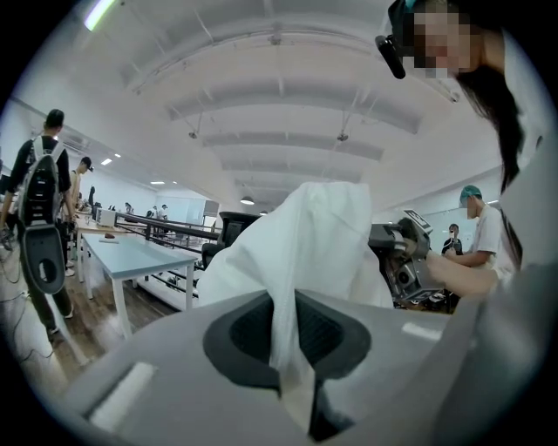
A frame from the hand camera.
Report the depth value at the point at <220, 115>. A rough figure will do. 2.4 m
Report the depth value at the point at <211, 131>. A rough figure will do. 3.0 m
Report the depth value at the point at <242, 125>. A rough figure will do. 2.8 m
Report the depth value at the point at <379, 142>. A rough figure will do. 2.5 m
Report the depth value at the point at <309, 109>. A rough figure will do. 2.1 m
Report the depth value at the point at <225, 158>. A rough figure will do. 4.4 m
